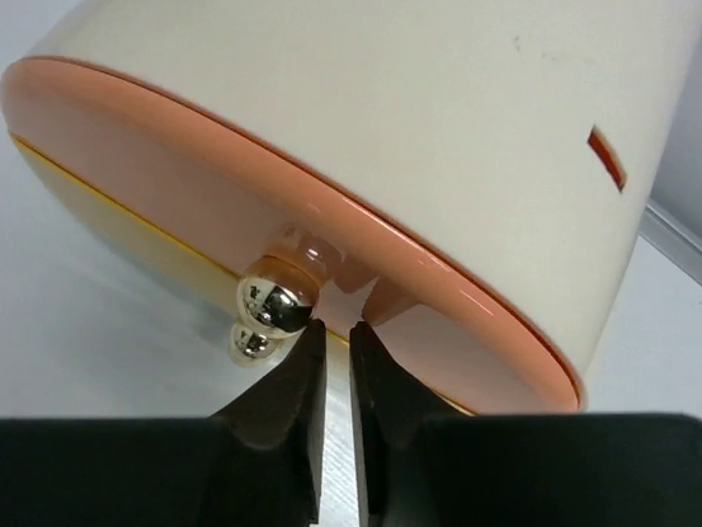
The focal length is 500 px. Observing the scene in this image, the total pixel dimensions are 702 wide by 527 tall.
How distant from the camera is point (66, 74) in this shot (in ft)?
0.364

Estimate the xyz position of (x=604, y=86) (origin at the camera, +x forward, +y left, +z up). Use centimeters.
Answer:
(13.7, -7.0, 4.9)

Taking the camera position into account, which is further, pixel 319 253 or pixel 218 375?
pixel 218 375

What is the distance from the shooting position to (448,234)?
0.108m

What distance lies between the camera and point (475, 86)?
4.63 inches

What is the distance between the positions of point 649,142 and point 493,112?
0.064 m

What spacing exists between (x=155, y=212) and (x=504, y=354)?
0.360 feet

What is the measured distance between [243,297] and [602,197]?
0.329ft

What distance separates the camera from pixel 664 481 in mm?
32

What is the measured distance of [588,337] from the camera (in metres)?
0.130

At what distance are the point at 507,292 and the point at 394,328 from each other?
3.6 centimetres

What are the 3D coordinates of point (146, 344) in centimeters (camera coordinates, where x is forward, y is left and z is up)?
(32.1, 13.2, -5.3)

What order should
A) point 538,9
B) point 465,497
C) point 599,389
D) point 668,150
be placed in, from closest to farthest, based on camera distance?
point 465,497 → point 538,9 → point 599,389 → point 668,150

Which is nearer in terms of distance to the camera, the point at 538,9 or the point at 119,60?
the point at 119,60

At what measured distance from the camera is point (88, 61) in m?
0.109

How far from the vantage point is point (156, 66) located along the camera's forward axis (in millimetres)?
106

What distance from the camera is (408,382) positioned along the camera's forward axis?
9.7 centimetres

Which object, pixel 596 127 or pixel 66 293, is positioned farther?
pixel 66 293

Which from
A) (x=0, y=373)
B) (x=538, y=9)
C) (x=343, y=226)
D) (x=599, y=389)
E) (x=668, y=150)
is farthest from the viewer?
(x=668, y=150)

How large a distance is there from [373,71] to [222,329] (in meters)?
0.257

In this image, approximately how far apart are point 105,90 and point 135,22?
0.019 meters

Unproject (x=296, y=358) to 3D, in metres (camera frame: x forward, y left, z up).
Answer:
(0.112, 0.012, -0.021)

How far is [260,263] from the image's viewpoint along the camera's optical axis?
0.135m
